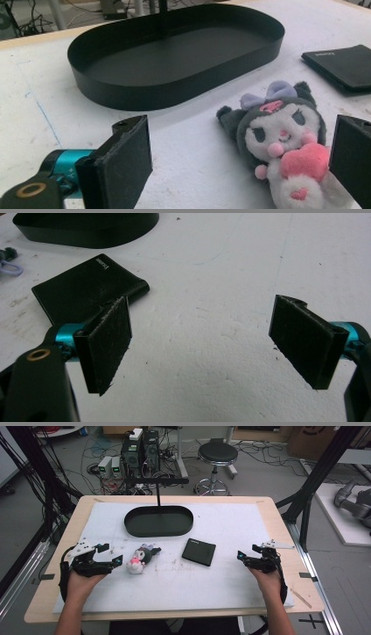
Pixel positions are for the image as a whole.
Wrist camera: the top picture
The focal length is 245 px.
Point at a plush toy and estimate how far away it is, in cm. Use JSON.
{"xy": [287, 161], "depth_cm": 14.9}
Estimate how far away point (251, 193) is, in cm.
18.5
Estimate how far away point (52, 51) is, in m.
0.309
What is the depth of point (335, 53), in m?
0.353
